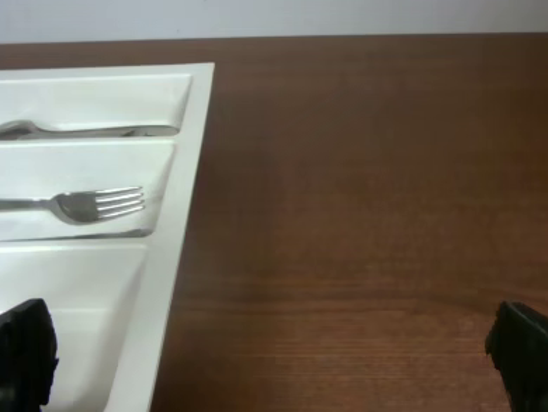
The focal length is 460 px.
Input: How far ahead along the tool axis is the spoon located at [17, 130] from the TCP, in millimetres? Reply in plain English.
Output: About 325mm along the axis.
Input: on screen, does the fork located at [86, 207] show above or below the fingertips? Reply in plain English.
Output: In the photo, the fork located at [86, 207] is above the fingertips.
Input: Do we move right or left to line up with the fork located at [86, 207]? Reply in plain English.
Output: I'm going with left.
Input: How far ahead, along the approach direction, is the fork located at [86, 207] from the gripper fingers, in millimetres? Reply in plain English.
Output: I'd say 221mm.
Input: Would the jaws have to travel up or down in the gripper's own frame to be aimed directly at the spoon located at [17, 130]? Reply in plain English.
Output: Shift down.
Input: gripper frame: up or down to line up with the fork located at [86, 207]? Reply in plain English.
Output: The gripper should go down.
